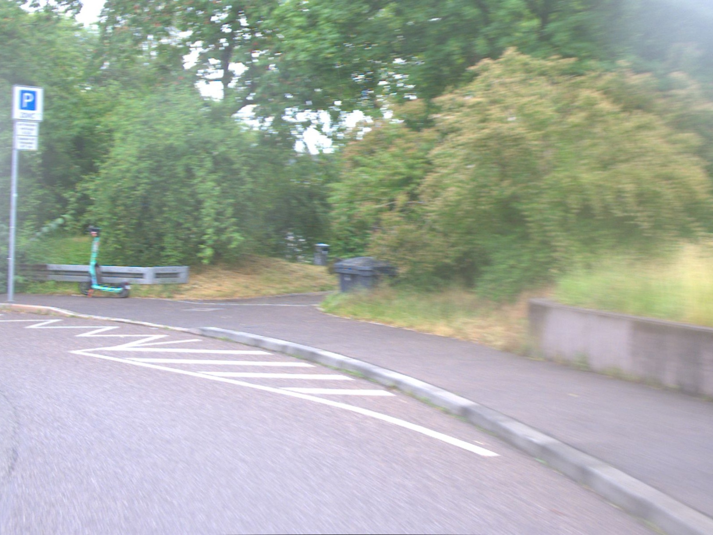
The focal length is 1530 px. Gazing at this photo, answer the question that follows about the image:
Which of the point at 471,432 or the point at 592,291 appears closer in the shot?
the point at 471,432

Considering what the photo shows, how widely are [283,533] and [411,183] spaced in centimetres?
1343

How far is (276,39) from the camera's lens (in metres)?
29.9

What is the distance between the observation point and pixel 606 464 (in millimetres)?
8949

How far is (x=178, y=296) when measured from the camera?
2649 centimetres

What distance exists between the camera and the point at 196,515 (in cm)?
831

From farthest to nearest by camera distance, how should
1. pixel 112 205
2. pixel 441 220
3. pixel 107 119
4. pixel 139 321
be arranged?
pixel 112 205
pixel 107 119
pixel 139 321
pixel 441 220

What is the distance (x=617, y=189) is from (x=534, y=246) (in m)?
1.41

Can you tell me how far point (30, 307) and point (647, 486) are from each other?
61.0ft

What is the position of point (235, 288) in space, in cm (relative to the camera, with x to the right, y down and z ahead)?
(-220, 38, 2757)

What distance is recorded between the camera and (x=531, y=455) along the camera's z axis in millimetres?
9887

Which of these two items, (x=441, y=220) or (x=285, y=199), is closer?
(x=441, y=220)

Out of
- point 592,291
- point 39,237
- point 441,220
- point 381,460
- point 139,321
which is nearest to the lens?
point 381,460

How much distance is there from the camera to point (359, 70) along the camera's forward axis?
24.8 m

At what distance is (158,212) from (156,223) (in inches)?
8.3

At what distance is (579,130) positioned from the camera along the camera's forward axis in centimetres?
2088

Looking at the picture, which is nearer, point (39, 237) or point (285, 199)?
point (39, 237)

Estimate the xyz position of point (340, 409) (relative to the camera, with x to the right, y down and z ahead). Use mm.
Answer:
(-134, 1173, 12720)

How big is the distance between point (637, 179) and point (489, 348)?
9.36 ft

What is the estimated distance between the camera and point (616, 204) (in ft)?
59.0

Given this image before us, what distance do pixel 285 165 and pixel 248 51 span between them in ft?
16.7

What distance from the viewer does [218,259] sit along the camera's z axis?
1132 inches

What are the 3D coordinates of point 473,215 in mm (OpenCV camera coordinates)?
(1416, -620, 18433)
